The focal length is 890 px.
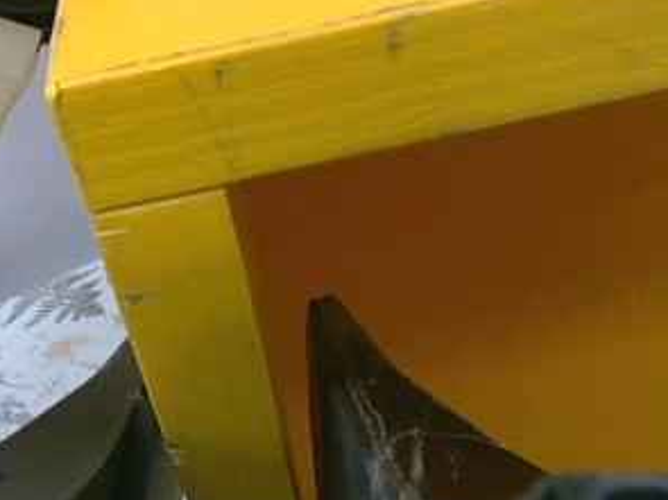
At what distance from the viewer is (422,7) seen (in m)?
0.070

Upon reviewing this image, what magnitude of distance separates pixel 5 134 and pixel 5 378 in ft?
0.561

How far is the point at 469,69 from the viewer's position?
72 millimetres

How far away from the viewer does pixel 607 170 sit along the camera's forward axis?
0.668 ft

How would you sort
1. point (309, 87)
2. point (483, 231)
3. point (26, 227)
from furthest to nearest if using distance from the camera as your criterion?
point (26, 227), point (483, 231), point (309, 87)

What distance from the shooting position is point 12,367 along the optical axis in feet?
1.793

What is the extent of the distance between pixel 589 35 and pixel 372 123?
0.019 meters

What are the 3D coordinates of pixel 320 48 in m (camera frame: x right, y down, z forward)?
(-0.001, -0.016, 0.070)

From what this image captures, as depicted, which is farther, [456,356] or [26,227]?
[26,227]

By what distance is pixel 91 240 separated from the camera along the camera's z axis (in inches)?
26.35

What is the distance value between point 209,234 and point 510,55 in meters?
0.030

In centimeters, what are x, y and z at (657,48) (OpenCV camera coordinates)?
(2.6, -1.7, 7.4)

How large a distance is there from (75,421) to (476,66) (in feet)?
0.176

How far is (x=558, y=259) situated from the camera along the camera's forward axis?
0.671 feet

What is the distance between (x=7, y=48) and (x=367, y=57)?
0.207 meters

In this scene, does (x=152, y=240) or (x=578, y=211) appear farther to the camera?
(x=578, y=211)

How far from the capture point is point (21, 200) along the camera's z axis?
62.6 centimetres

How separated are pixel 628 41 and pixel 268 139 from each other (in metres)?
0.030

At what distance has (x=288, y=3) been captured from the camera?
0.074 metres

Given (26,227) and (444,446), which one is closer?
(444,446)

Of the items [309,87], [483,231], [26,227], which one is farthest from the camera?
[26,227]

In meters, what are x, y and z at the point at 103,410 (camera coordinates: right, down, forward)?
(-0.025, 0.017, 0.095)

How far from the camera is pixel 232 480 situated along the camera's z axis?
0.098 m
